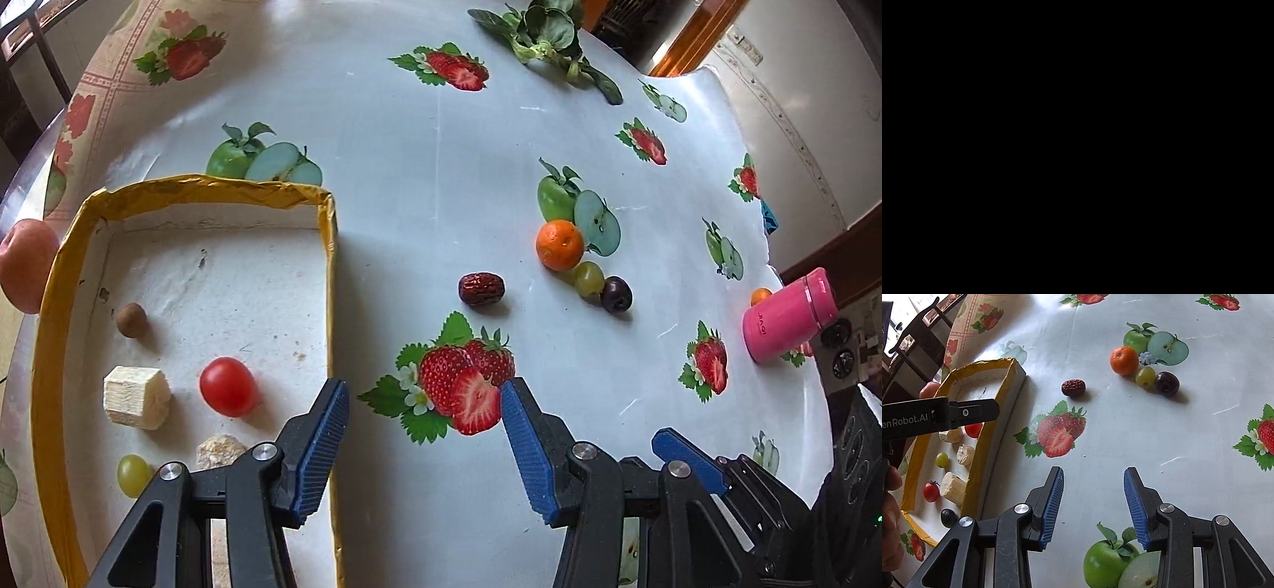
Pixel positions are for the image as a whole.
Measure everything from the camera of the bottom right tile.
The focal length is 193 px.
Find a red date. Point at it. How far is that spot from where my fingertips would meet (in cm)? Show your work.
Where the fingertips would meet: at (1094, 475), depth ≈ 12.9 cm
Red date: at (1073, 388), depth ≈ 22.7 cm
Forward = object depth − fingertip depth = 22.7 − 12.9 = 9.8 cm
Right of the fingertips ≈ -2.4 cm
Down from the fingertips ≈ -7.7 cm
Total distance = √(forward² + right² + down²) = √(9.8² + (-2.4)² + (-7.7)²) = 12.7 cm
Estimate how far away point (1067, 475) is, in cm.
19.0
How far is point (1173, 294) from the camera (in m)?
0.27
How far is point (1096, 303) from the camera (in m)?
0.30
